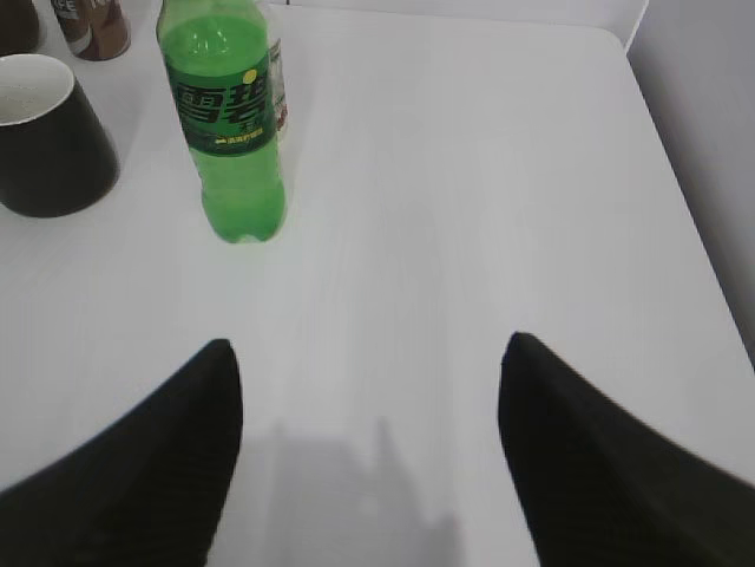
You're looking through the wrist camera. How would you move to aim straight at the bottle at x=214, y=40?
left by 7.1 cm, up by 5.5 cm
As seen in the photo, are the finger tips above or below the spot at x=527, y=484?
above
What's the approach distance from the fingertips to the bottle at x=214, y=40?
19.3 cm
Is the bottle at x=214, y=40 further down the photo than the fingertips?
no
